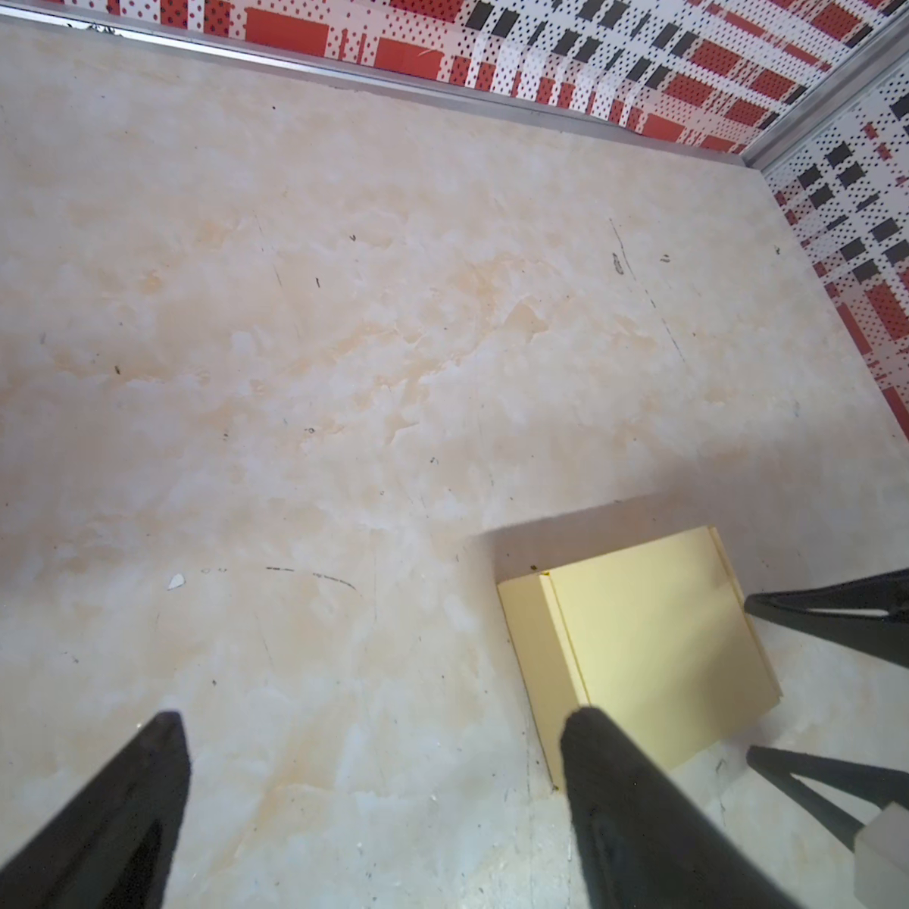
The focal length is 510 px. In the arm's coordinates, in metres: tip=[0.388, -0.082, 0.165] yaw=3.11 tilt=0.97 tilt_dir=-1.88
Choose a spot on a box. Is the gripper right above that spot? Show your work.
Box: at (657, 654)
Where the gripper would land: (241, 727)
Error right in the picture ≈ 0.210 m
Error up in the picture ≈ 0.031 m
Picture right, in the arm's axes = (cos(yaw), sin(yaw)) = (cos(3.11), sin(3.11)) = (-1.000, 0.032)
Picture up, in the arm's axes = (-sin(yaw), cos(yaw)) = (-0.032, -1.000)
Move = error right * picture right + error up * picture up = 0.210 * (-1.000, 0.032) + 0.031 * (-0.032, -1.000) = (-0.211, -0.024) m
Target = tip + move = (0.388, -0.082) + (-0.211, -0.024) = (0.177, -0.106) m
Length of the move = sqrt((-0.211)^2 + (-0.024)^2) = 0.212 m
Lined up (within 0.02 m)? 0.212 >= 0.02, so no
